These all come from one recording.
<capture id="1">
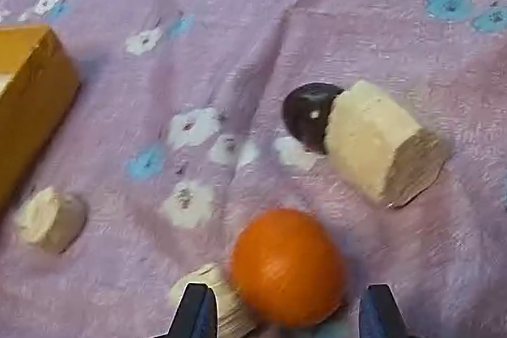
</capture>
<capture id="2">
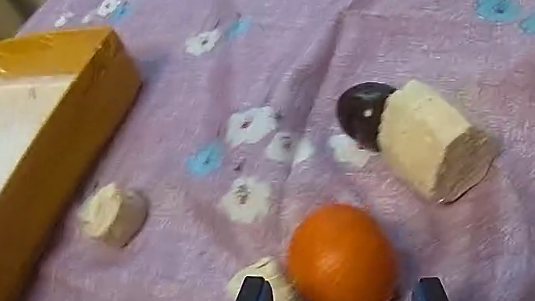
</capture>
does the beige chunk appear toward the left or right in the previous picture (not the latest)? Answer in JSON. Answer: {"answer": "right"}
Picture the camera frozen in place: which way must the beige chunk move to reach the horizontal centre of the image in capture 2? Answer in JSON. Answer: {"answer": "left"}
